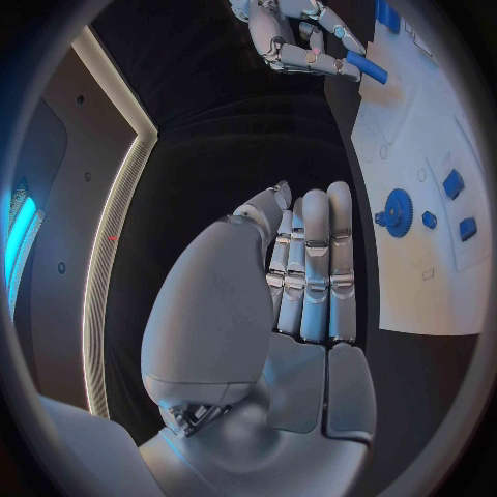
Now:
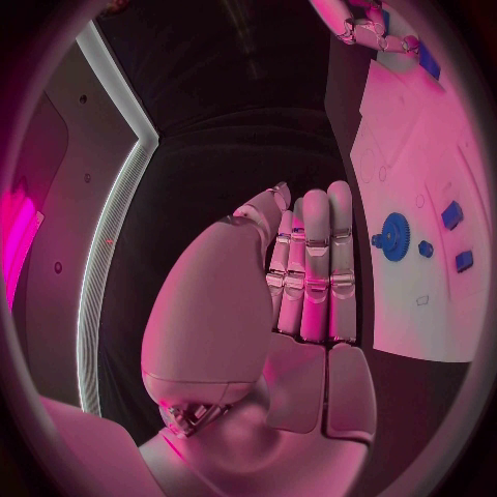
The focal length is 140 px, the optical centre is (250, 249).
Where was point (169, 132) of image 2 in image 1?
[168, 126]
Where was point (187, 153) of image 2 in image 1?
[187, 146]
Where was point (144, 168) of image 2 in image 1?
[144, 164]
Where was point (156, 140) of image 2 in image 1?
[155, 135]
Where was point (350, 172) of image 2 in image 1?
[351, 154]
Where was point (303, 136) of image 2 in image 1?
[304, 122]
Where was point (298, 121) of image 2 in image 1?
[298, 108]
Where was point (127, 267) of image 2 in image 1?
[131, 263]
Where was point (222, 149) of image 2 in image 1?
[222, 140]
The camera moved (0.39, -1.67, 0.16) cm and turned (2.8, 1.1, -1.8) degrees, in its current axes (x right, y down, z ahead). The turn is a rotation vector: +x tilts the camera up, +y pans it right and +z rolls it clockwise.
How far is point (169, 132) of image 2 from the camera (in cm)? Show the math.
Same point in image 1: (168, 126)
Lens distortion: too large to triangulate
Depth ≈ 147.1 cm
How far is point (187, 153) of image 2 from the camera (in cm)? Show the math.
Same point in image 1: (187, 146)
Lens distortion: too large to triangulate
Depth ≈ 112.8 cm
